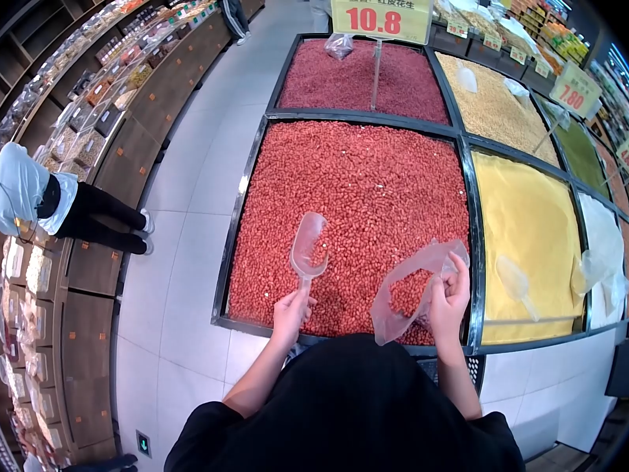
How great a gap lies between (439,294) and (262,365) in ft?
1.205

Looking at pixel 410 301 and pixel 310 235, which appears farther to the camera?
pixel 310 235

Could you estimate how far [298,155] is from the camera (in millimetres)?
774

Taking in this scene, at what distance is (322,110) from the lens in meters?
0.849

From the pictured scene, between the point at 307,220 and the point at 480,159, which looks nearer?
the point at 307,220

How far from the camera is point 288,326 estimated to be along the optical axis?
1.596 feet

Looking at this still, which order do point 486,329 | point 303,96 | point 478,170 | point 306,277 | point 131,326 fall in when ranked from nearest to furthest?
point 306,277 → point 486,329 → point 478,170 → point 303,96 → point 131,326

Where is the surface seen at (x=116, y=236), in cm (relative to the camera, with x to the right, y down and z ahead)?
(-144.2, -1.2, 133.5)

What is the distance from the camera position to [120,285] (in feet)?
4.848

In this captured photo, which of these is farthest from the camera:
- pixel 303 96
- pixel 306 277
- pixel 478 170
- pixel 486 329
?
pixel 303 96

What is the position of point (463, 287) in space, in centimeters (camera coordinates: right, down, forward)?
(26.6, 8.8, 36.4)

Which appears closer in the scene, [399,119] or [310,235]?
[310,235]

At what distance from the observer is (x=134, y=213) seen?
5.056 feet

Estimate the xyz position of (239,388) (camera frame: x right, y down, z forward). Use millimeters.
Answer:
(-150, 312, 405)

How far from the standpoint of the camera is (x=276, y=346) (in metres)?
0.458

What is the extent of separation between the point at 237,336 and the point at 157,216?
3.834 ft

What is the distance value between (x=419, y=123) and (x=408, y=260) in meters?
0.618

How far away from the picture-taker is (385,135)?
0.794 metres

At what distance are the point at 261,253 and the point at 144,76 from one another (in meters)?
2.012

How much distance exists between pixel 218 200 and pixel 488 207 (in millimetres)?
1762

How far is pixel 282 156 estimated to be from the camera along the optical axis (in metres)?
0.785

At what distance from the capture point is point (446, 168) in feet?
2.427

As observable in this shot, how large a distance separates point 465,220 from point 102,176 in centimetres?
205.1
